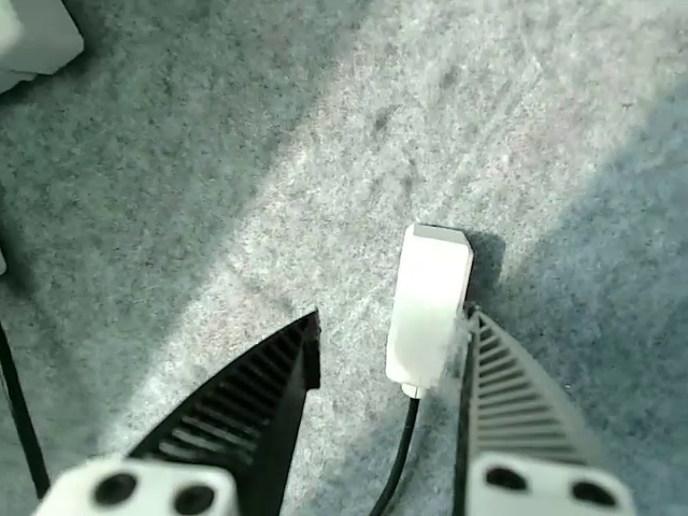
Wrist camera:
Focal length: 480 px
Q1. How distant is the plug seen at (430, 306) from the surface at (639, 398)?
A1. The distance is about 3.6 inches.

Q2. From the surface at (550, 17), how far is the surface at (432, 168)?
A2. About 2.3 inches, straight-line.

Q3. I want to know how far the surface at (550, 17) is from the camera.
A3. Maybe 6.0 inches.

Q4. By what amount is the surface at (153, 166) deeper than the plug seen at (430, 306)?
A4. Looks like 1.0 inches.

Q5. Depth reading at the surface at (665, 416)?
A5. Close to 6.9 inches.

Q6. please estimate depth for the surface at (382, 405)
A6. About 7.4 inches.

